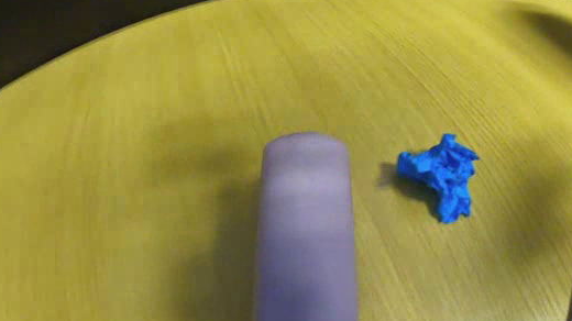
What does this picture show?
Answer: A crumpled blue wad lies on a yellow wood-grain table with a curved edge, beside a pale purple rounded object reaching in from the bottom of the view.
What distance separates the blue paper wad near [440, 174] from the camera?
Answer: 16.6 centimeters
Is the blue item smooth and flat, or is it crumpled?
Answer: It is crumpled.
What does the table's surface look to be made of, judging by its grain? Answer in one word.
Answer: Wood
